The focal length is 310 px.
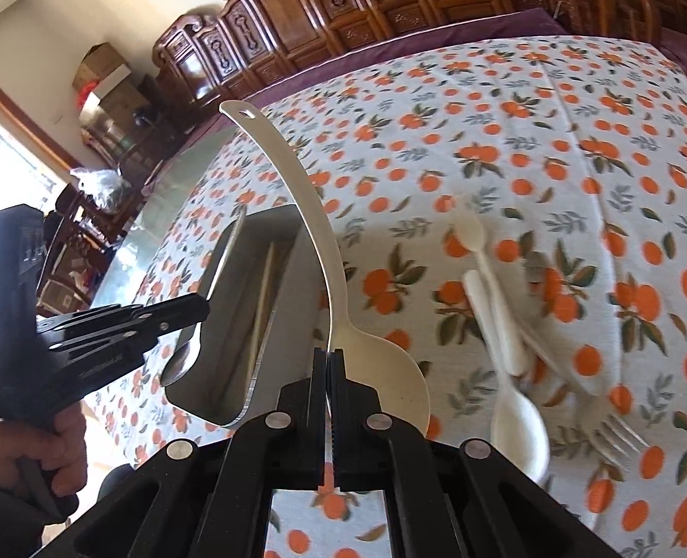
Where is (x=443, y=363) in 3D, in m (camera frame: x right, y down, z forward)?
(0.070, 0.058, 0.207)

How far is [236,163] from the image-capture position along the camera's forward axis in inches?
23.02

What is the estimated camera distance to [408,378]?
149 mm

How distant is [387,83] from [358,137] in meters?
0.166

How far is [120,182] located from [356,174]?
6.103ft

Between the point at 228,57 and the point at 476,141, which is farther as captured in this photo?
the point at 228,57

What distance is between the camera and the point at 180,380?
264 millimetres

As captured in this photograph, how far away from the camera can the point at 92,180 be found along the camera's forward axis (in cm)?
147.6

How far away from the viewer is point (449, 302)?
8.99 inches

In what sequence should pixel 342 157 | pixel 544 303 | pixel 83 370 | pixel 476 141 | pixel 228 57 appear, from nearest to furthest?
pixel 83 370 < pixel 544 303 < pixel 476 141 < pixel 342 157 < pixel 228 57

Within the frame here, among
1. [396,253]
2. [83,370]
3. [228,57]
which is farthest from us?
[228,57]

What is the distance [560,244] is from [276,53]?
4.855ft

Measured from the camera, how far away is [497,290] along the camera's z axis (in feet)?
0.671

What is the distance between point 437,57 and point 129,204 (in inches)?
73.20

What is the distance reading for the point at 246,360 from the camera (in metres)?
0.295

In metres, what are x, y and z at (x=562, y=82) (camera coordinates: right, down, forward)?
(0.299, -0.264, 0.280)

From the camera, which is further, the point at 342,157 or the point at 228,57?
the point at 228,57

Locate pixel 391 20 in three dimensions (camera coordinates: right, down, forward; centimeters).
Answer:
(19.9, -99.1, 89.0)

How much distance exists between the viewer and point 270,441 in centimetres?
7.0

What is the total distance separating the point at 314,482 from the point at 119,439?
0.463 m

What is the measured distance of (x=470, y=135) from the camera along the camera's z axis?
307 millimetres

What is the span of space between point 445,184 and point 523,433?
23.2 centimetres

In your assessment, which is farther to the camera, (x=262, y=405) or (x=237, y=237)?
(x=237, y=237)
